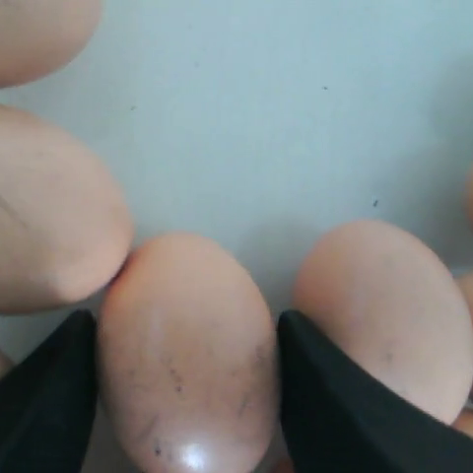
How far away from the fingertips is the brown egg at (187, 340)?

0.024 m.

